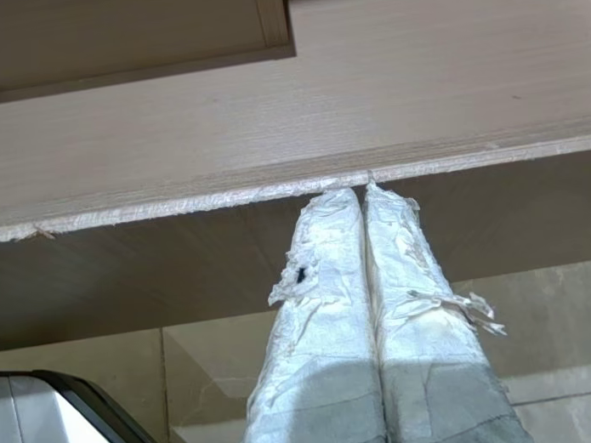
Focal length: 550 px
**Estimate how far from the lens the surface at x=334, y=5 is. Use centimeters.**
46.0 cm

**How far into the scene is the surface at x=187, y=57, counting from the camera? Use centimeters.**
44.8 cm

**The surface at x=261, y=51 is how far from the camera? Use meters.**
0.452 m

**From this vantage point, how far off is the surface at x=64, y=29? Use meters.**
0.396 m

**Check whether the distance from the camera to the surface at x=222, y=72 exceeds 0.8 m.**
no

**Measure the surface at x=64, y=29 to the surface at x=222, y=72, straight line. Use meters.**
0.120 m

